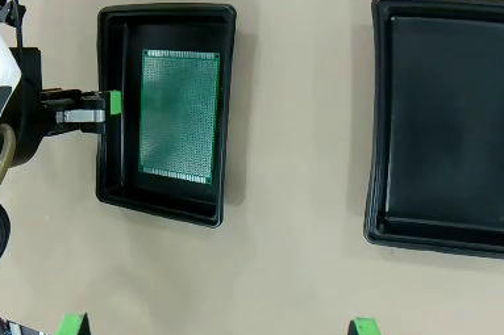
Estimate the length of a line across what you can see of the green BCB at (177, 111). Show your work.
True span ≈ 12.1 cm
Opposite edges: (173, 178), (181, 51)
Span in the image = √((181 − 173)² + (178 − 51)²) = 127 px
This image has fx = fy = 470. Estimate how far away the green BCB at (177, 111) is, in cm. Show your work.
Depth = focal length × true span ÷ span in the image = 470 × 12.1 ÷ 127 = 44.8 cm
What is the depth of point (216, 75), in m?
0.406
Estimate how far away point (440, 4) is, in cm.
29.0
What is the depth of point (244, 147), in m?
0.413
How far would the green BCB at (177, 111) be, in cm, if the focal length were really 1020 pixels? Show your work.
Depth = focal length × true span ÷ span in the image = 1020 × 12.1 ÷ 127 = 97.2 cm
